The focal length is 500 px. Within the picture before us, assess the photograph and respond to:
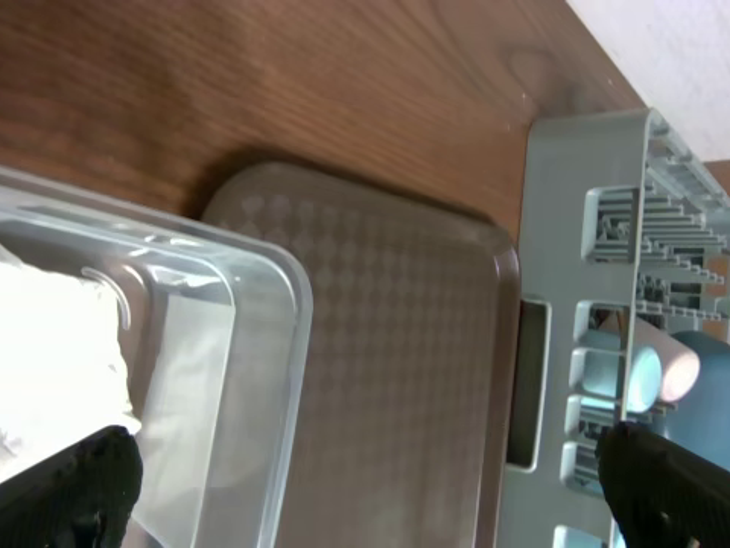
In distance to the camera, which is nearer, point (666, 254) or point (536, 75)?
point (536, 75)

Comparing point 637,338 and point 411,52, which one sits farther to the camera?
point 637,338

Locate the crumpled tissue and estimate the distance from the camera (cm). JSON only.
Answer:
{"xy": [12, 350], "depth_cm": 16.0}

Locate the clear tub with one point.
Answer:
(274, 286)

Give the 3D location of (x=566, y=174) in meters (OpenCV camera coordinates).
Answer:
(0.176, -0.087, 0.432)

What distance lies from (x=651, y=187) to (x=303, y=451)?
525mm

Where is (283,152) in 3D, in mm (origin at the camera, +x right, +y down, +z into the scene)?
(-44, -66, 268)

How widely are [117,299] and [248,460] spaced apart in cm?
8.8

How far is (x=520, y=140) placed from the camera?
1.489 ft

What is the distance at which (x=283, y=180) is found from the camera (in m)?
0.26

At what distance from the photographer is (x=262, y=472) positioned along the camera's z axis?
16.0 cm

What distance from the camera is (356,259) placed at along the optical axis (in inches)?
12.11

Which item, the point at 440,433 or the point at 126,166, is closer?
the point at 126,166

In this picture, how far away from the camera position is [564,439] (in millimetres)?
407

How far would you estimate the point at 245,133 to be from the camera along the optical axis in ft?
0.82

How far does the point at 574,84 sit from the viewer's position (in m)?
0.53

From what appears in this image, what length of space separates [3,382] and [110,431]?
10.0 centimetres

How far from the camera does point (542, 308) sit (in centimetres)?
43.3

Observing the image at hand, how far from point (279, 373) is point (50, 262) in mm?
98
